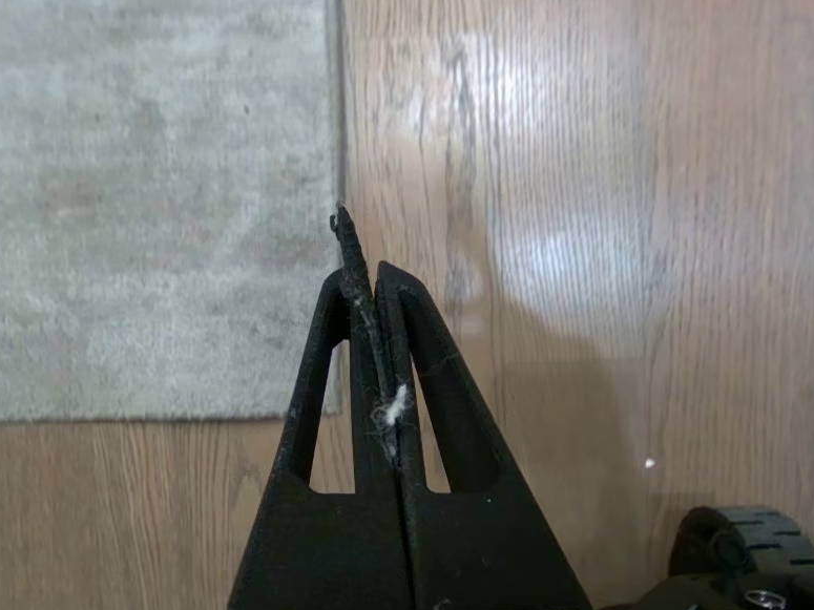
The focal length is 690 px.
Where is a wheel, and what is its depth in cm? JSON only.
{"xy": [735, 539], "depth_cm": 52.6}
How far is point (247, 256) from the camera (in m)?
0.609
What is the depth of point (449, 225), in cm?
61.9
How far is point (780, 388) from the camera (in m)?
0.616
